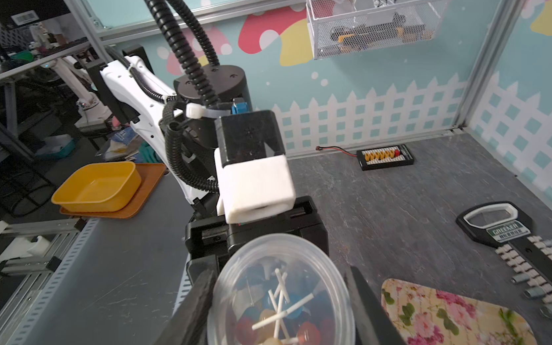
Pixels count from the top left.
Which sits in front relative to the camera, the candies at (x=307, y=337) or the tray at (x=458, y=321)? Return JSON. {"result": "candies"}
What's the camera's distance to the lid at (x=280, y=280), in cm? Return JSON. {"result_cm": 9.4}
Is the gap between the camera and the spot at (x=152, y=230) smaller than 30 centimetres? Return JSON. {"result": false}
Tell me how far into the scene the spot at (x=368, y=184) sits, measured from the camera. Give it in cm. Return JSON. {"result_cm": 62.8}
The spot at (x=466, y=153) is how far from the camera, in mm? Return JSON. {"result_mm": 644}
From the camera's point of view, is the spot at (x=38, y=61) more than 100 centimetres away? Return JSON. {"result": false}
